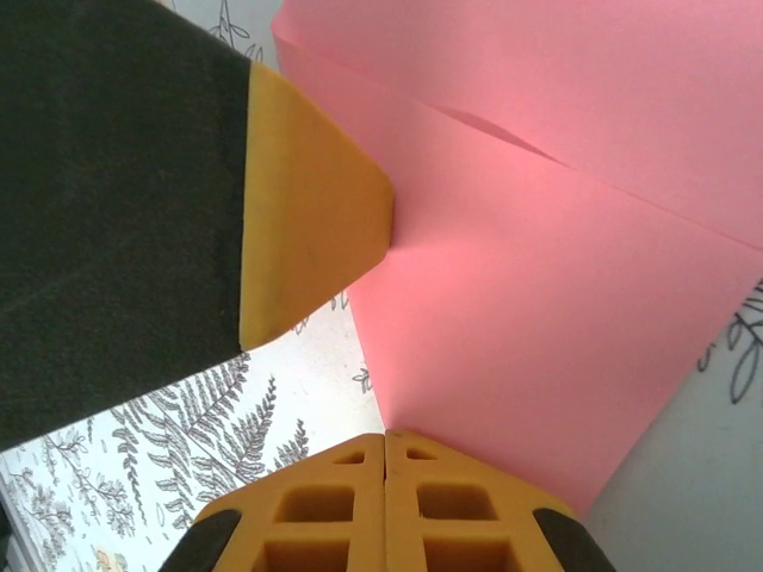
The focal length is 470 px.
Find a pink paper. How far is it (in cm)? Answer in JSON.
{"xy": [539, 306], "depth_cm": 7.7}
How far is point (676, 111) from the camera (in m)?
0.063
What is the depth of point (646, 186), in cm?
6.6
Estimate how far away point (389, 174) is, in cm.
9.0
